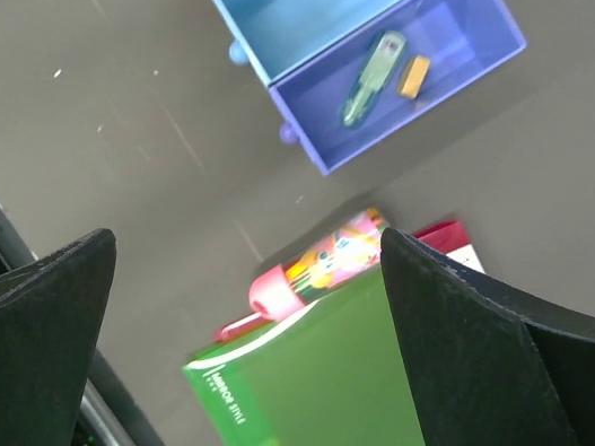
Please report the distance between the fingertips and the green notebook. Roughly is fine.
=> 310 millimeters
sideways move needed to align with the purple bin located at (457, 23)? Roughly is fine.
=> 171 millimeters right
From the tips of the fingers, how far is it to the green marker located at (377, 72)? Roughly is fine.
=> 260 millimeters
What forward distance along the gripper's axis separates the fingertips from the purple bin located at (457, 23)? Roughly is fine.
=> 254 millimeters
